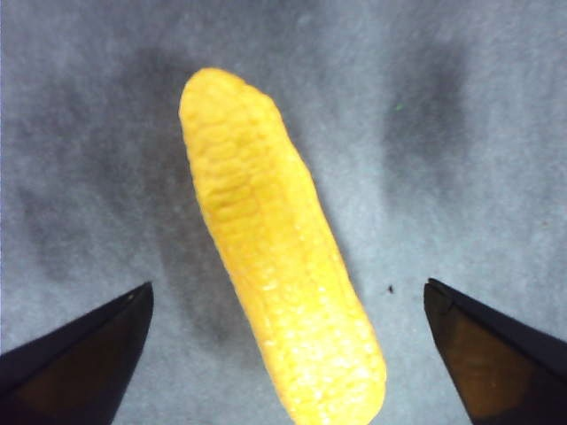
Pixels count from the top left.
Sighting down the gripper, is the cob at <281, 257> within 3 centimetres of that line? Write 1 for yes and 0 for no.
1
